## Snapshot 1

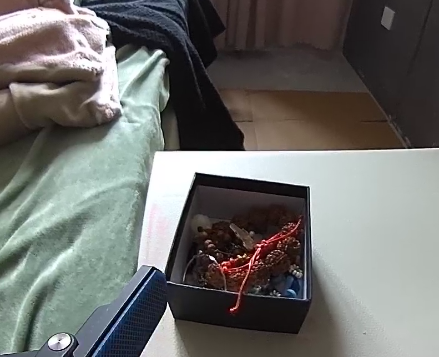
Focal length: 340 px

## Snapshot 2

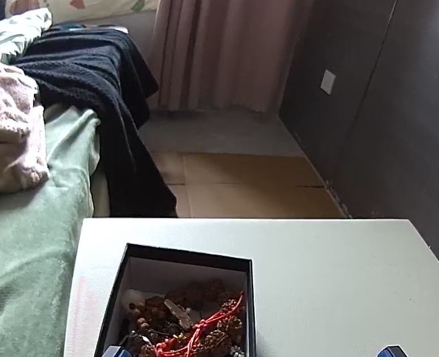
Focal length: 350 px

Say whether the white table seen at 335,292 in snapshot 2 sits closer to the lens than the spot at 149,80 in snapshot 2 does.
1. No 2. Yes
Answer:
2.
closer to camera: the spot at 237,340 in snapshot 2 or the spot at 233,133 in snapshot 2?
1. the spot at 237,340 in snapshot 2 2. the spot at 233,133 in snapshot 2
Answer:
1.
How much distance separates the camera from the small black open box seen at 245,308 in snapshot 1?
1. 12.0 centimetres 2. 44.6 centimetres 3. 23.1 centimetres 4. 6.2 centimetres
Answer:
3.
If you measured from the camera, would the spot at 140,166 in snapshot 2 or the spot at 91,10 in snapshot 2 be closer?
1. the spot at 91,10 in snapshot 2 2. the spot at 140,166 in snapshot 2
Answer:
2.
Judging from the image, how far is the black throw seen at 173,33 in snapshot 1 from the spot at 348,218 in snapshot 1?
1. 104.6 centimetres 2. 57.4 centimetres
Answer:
2.
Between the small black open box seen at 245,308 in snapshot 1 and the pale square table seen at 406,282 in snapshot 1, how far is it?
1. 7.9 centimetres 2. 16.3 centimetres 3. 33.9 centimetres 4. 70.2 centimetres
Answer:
2.
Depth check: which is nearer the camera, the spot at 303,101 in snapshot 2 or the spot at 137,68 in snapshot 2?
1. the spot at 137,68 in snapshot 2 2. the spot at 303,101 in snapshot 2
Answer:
1.
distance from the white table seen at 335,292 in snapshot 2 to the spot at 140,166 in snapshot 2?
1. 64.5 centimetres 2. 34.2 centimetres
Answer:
1.
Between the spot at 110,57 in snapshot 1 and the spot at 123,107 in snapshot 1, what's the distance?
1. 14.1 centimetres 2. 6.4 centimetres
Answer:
1.
